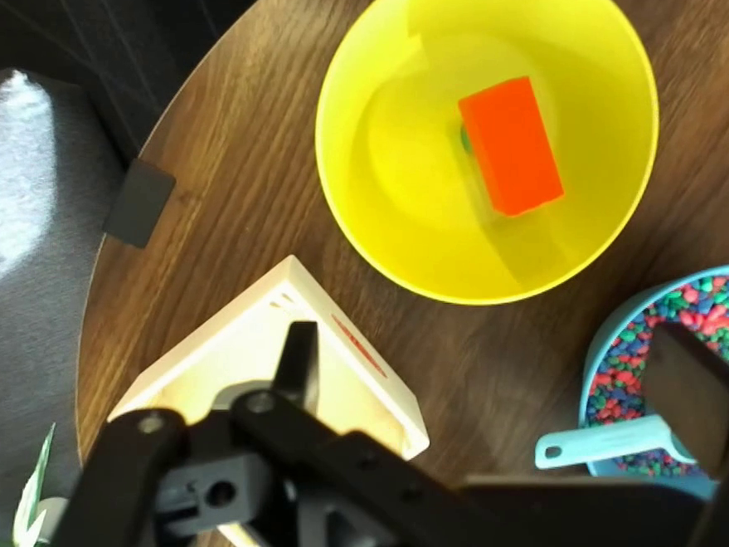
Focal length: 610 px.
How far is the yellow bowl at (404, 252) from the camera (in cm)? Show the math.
True size ≈ 17.5 cm
Edge pixels: (315, 141), (657, 141)
Size in pixels = 657 - 315 = 342 px
Distance from the camera = focal length · true size / size in pixels = 610 · 17.5 / 342 = 31.2 cm
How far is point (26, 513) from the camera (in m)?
0.884
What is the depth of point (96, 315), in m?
0.389
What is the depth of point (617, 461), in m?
0.390
